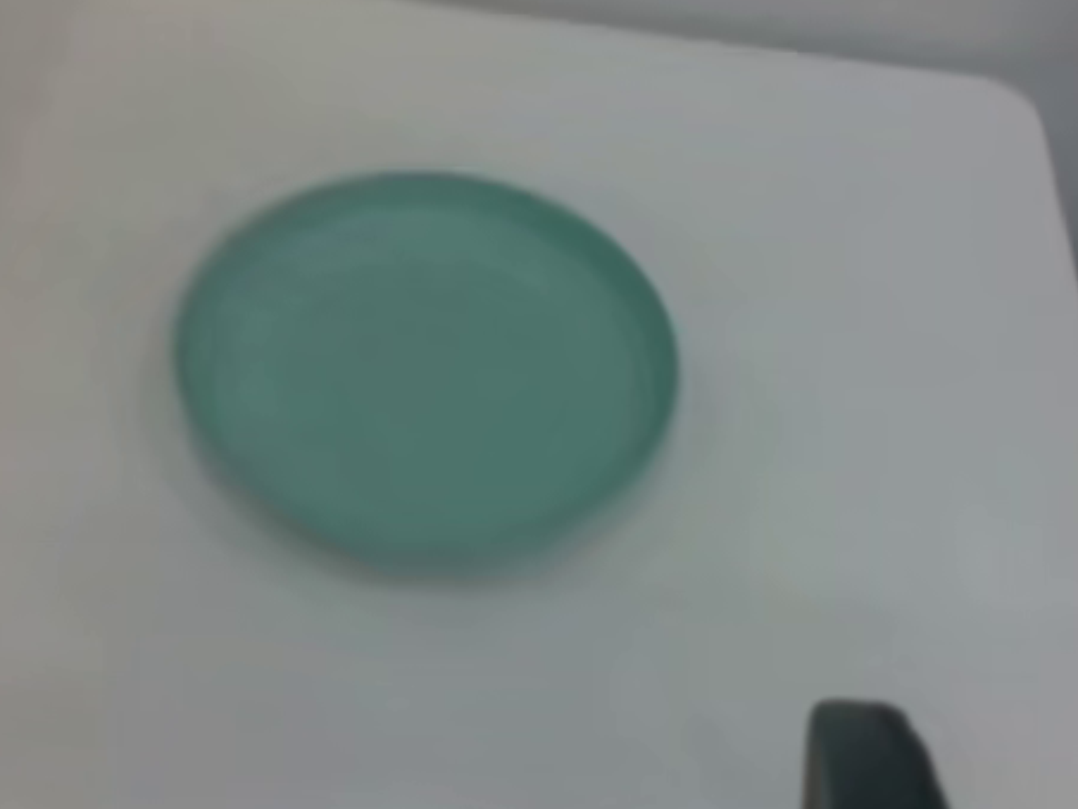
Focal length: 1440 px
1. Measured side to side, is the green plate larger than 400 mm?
nope
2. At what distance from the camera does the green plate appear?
608 mm
